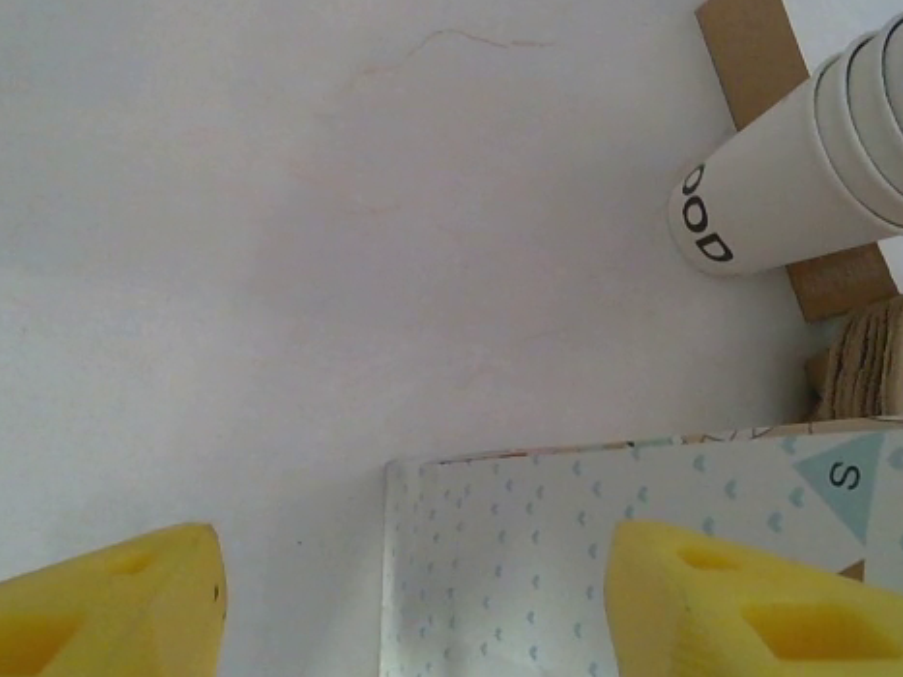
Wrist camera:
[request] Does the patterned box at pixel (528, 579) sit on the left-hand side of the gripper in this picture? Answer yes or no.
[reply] no
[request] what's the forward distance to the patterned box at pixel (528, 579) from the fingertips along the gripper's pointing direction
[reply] It's 3.0 inches.
